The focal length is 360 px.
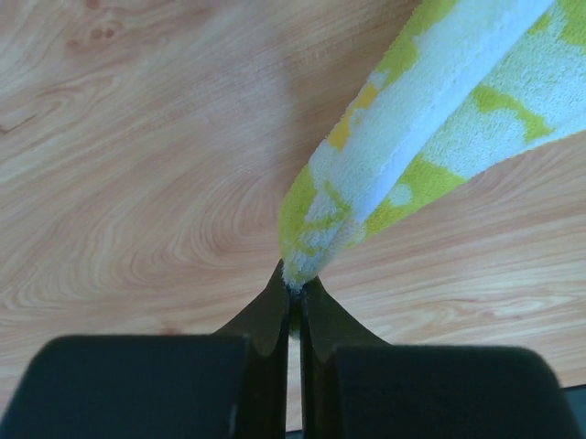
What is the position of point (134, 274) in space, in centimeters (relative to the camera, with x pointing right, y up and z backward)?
(-9.3, -3.0, -20.0)

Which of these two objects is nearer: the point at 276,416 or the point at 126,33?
the point at 276,416

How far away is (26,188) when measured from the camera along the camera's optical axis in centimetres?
17.8

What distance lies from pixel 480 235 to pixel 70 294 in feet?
0.757

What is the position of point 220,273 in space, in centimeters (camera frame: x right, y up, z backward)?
(-4.3, -2.8, -19.4)

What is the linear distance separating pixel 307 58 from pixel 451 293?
136mm

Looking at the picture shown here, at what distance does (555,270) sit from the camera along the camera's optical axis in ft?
0.574

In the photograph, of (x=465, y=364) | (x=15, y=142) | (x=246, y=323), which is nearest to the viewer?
(x=465, y=364)

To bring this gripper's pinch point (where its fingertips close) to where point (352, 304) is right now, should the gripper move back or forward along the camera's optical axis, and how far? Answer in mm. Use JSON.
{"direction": "forward", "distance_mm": 48}

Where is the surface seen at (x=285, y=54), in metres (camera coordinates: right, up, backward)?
(-0.005, 0.065, -0.138)

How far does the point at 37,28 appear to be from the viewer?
141 mm

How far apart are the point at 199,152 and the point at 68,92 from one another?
61 millimetres

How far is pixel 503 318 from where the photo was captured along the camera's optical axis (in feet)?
0.632

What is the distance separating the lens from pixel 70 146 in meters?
0.165

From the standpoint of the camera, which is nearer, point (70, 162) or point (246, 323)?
point (246, 323)

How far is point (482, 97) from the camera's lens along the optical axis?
11.1cm

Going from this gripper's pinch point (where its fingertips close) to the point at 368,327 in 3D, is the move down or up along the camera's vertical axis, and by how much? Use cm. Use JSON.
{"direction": "down", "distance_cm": 4.0}

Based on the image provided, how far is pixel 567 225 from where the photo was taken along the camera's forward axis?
163 mm

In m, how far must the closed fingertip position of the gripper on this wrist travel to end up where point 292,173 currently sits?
0.044

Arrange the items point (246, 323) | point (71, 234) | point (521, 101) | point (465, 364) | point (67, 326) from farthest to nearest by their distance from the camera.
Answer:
point (67, 326), point (71, 234), point (521, 101), point (246, 323), point (465, 364)

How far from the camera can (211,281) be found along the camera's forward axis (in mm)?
197

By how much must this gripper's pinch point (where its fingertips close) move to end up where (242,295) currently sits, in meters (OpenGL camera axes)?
(-0.031, -0.021, -0.052)

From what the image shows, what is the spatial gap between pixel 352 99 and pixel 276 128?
34 millimetres

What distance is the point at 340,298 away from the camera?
7.69 inches

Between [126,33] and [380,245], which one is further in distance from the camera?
[380,245]

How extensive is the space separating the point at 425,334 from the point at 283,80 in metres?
0.156

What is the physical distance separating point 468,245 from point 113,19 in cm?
18.2
